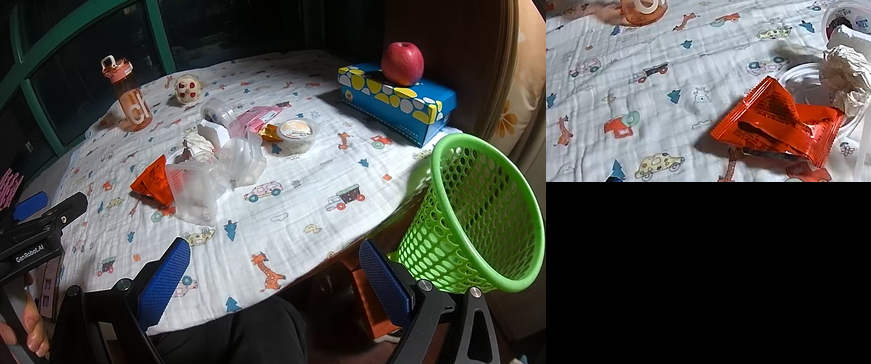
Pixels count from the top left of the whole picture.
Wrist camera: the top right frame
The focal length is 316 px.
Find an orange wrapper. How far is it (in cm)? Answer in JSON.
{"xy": [780, 125], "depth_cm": 26.8}
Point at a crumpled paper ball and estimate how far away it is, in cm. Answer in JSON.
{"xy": [849, 76], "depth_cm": 28.0}
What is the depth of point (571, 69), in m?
0.413
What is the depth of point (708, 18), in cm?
47.3
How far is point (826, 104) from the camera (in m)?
0.315
